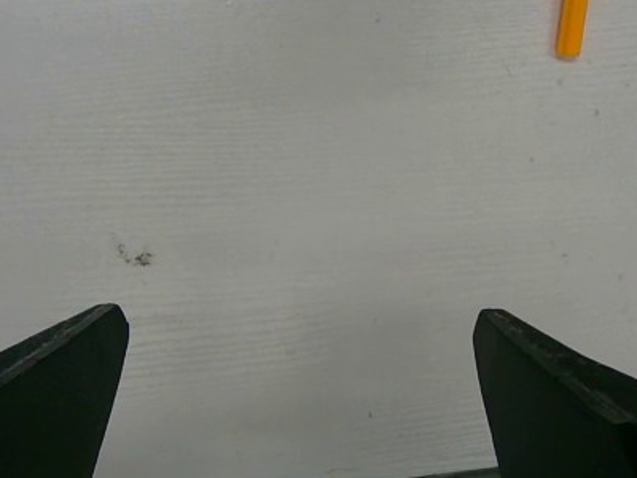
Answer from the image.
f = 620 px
[request] Can you tell how far point [389, 16] is from the camera?
[reply] 28.3 cm.
[request] What is the depth value of point [72, 273]?
[reply] 29.4 cm.
[request] what is distance of point [260, 419] to the camera
[reply] 32.2 cm.
[request] Point [504, 94] is how far from the camera?
[reply] 29.7 cm.
[request] For this image, is point [83, 249] less than 68 cm away from the camera?
[reply] Yes.
[request] Does point [625, 293] lie beyond 20 cm of the camera?
[reply] Yes.
